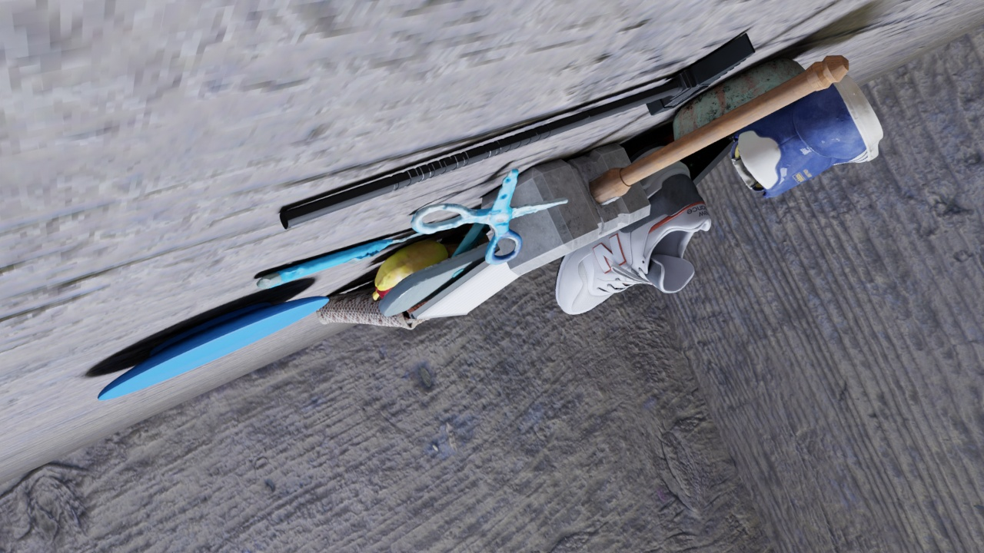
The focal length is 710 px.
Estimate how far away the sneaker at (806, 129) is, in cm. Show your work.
Opposite edges: (739, 175), (873, 110)
Physical span across the view ~ 15.2 cm
Span in pixels = sqrt((873 - 739)**2 + (175 - 110)**2) = 149 px
Distance = focal length * physical span / span in pixels = 710 * 15.2 / 149 = 72.4 cm
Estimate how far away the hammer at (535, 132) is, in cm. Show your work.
Opposite edges: (284, 227), (754, 51)
Physical span across the view ~ 30.5 cm
Span in pixels = sqrt((754 - 284)**2 + (227 - 51)**2) = 502 px
Distance = focal length * physical span / span in pixels = 710 * 30.5 / 502 = 43.1 cm
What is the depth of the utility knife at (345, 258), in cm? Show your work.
Opposite edges: (256, 283), (416, 234)
Physical span across the view ~ 14.4 cm
Span in pixels = sqrt((416 - 256)**2 + (283 - 234)**2) = 167 px
Distance = focal length * physical span / span in pixels = 710 * 14.4 / 167 = 61.2 cm
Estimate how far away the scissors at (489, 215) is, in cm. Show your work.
Opposite edges: (410, 223), (567, 201)
Physical span across the view ~ 13.5 cm
Span in pixels = sqrt((567 - 410)**2 + (223 - 201)**2) = 159 px
Distance = focal length * physical span / span in pixels = 710 * 13.5 / 159 = 60.3 cm
